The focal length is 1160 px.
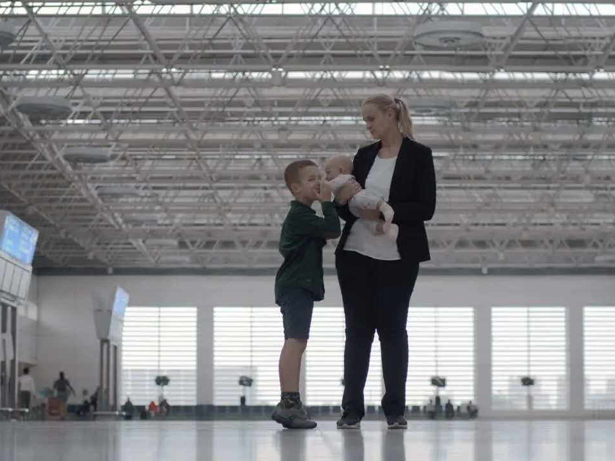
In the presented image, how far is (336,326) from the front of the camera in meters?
55.5

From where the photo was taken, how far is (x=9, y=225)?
22511mm

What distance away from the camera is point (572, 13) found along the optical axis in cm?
2542

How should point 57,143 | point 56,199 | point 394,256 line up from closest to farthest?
point 394,256, point 57,143, point 56,199

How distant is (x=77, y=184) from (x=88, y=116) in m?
6.88

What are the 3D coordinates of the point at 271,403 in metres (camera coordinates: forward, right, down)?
(56.25, -1.73, 8.43)

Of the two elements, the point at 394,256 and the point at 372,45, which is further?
the point at 372,45

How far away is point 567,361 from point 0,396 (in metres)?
37.0

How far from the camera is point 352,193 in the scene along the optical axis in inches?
249

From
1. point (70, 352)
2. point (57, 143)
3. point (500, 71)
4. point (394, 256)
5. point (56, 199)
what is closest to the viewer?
point (394, 256)

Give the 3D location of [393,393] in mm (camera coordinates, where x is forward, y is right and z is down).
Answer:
(6306, 467, 890)

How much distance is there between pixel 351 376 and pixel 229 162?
32.2 m

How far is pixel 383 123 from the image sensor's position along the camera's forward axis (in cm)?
652

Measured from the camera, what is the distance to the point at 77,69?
82.2 feet

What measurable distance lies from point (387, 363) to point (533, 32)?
21.1m

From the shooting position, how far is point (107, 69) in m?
25.2

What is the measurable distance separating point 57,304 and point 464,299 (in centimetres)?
1959

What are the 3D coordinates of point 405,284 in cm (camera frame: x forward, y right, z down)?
(636, 54, 30)

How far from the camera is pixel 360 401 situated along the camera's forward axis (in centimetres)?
627

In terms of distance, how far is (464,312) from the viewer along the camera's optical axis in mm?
55736

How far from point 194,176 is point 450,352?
21314 mm

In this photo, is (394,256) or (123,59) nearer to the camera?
(394,256)

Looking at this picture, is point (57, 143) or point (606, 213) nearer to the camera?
point (57, 143)
